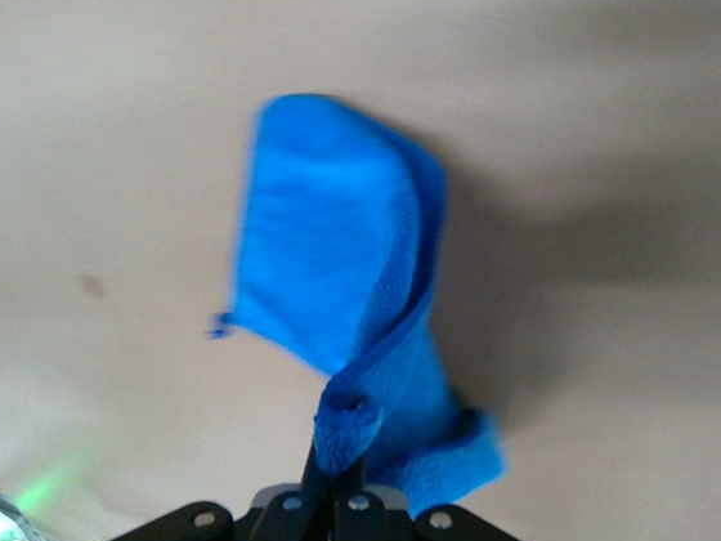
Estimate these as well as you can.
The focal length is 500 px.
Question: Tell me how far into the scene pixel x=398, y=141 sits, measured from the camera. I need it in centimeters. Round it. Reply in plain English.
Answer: The camera is 28 centimeters from pixel x=398, y=141.

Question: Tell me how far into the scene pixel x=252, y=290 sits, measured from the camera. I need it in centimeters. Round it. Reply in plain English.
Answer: The camera is 37 centimeters from pixel x=252, y=290.

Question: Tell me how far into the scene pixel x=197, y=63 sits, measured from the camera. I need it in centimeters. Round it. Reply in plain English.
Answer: The camera is 31 centimeters from pixel x=197, y=63.

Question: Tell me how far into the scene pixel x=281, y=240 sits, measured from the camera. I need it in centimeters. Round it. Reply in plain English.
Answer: The camera is 34 centimeters from pixel x=281, y=240.

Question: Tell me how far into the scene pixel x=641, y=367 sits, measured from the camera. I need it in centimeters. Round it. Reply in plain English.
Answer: The camera is 29 centimeters from pixel x=641, y=367.

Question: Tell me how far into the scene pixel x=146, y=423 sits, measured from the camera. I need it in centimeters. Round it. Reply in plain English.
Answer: The camera is 58 centimeters from pixel x=146, y=423.

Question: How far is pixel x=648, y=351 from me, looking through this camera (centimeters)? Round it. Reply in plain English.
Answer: The depth is 29 centimeters.

